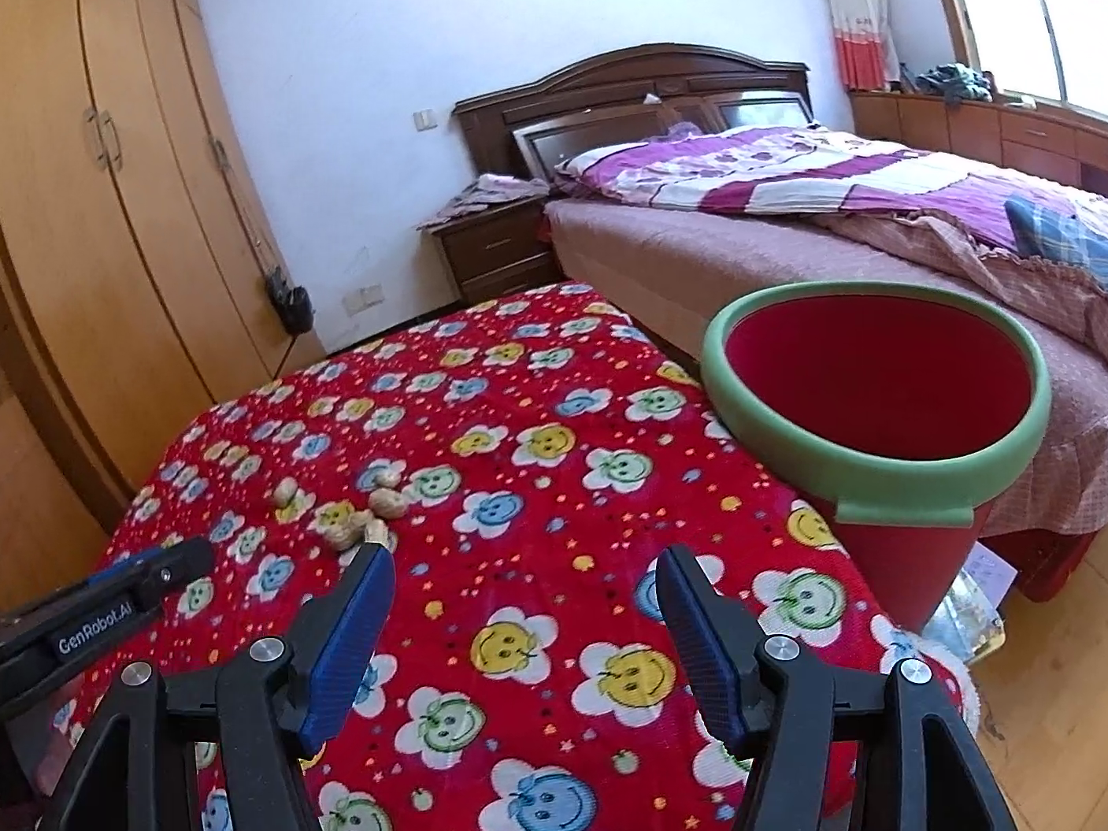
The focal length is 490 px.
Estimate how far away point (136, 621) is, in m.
0.108
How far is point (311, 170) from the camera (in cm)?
168.9
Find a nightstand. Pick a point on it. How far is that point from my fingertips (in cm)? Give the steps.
Where the fingertips would meet: at (533, 559), depth: about 12.9 cm
Nightstand: at (494, 250), depth: about 175.6 cm
Forward = object depth - fingertip depth = 175.6 - 12.9 = 162.7 cm
Right of the fingertips: about -13.5 cm
Down from the fingertips: about -69.6 cm
Straight-line distance = sqrt(forward^2 + right^2 + down^2) = sqrt(162.7^2 + (-13.5)^2 + (-69.6)^2) = 177.5 cm
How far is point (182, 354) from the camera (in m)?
0.788
